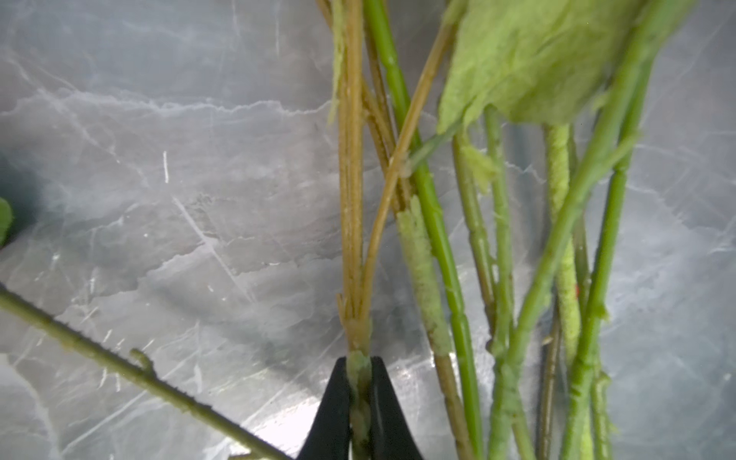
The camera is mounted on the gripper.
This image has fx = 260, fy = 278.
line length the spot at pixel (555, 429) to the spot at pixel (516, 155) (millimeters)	113
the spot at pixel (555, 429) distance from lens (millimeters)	113
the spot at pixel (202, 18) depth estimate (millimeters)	104
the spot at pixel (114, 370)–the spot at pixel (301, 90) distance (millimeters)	135
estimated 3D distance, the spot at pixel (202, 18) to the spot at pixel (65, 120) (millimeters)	68
